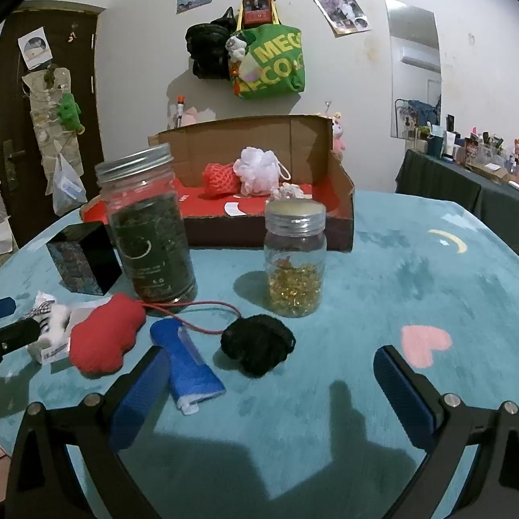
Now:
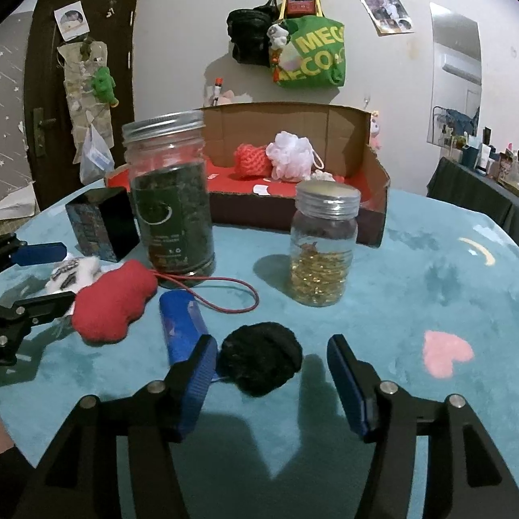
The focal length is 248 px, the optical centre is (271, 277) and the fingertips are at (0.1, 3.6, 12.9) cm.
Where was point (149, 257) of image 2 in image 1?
[134, 289]
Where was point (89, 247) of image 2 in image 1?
[73, 283]
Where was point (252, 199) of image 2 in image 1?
[224, 221]
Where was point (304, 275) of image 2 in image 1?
[281, 289]
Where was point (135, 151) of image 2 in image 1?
[109, 190]
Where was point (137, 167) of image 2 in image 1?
[113, 204]
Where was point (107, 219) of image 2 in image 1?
[88, 254]
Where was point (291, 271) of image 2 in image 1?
[269, 287]
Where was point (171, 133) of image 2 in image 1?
[142, 171]
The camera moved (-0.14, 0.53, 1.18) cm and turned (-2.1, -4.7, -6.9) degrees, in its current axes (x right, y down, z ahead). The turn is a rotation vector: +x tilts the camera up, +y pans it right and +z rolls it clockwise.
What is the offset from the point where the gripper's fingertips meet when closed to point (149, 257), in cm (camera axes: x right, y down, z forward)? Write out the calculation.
Match in image 1: (134, 289)
Lens distortion: too large to triangulate
Depth by eye ≈ 17.5 cm
Right of the camera ≈ -9.5 cm
Down from the camera ≈ -1.5 cm
From the fingertips = (right, down, depth) - fingertips = (-9.5, -1.5, 17.5) - (0.1, 3.6, 12.9) = (-9.6, -5.1, 4.6) cm
Is that point where the fingertips would close? no
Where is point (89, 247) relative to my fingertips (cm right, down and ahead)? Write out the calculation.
Match in image 1: (73, 283)
Lens distortion: too large to triangulate
Depth by eye ≈ 21.1 cm
Right of the camera ≈ -19.5 cm
Down from the camera ≈ -3.1 cm
From the fingertips = (right, down, depth) - fingertips = (-19.5, -3.1, 21.1) - (0.1, 3.6, 12.9) = (-19.6, -6.7, 8.2) cm
Is that point where the fingertips would close? no
